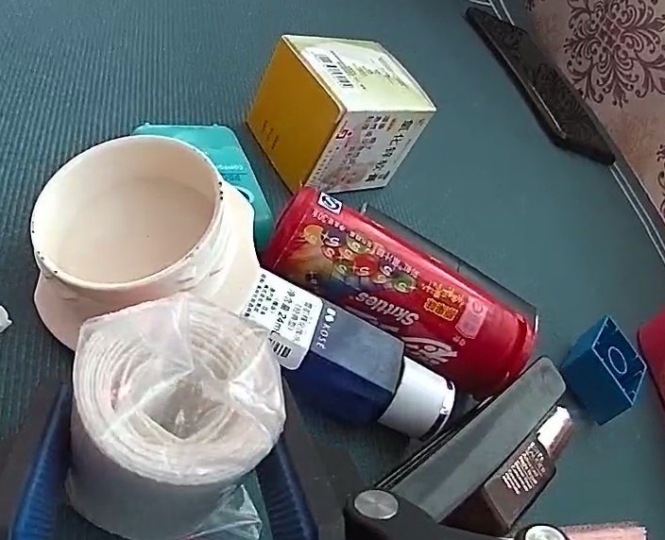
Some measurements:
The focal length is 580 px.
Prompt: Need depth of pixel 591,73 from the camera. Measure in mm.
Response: 479

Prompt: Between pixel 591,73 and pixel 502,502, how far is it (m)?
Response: 0.45

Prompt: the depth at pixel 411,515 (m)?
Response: 0.08

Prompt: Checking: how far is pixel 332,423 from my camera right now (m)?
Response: 0.17

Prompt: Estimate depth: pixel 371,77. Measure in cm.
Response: 21

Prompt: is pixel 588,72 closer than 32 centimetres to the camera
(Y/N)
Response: N.

